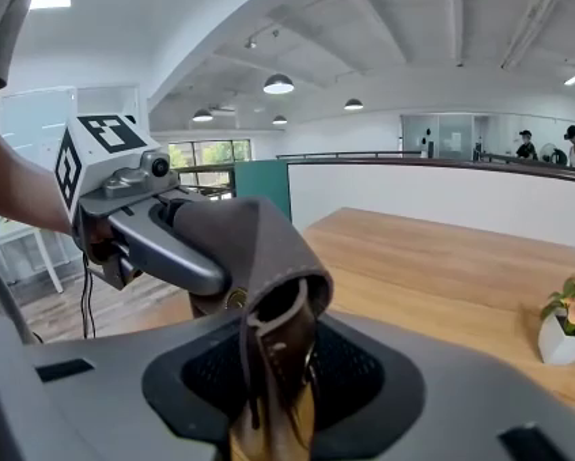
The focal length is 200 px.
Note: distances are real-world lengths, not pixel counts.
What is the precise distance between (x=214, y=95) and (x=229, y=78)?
0.67 m

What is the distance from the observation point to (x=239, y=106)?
5.30 metres

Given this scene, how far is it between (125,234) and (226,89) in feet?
21.19

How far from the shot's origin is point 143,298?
5.508 feet

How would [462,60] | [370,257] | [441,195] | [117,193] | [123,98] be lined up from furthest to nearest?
[462,60], [123,98], [441,195], [370,257], [117,193]

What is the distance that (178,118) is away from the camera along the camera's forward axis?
4742 mm

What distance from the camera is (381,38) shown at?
3181 millimetres

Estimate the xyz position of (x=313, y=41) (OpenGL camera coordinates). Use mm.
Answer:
(525, 3969, -3281)

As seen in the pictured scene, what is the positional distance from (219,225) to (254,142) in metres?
7.04

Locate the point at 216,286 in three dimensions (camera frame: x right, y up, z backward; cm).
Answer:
(-4.4, -3.5, -12.5)

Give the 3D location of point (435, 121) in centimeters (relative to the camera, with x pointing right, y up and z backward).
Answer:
(445.6, 316.7, -480.0)

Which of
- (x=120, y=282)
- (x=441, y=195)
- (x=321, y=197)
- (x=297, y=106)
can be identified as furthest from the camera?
(x=297, y=106)

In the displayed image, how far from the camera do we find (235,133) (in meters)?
5.76

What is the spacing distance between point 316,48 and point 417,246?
5059 mm

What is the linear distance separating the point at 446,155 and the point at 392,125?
198.0cm

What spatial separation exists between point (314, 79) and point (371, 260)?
6073 mm

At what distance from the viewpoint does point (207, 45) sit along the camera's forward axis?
56.15 inches

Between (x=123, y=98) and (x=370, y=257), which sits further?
(x=123, y=98)

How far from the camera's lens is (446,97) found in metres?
3.99

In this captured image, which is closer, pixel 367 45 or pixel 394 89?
pixel 367 45

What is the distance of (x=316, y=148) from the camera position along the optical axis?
6.14 metres

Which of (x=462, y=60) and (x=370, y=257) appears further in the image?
(x=462, y=60)

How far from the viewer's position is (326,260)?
0.55 meters
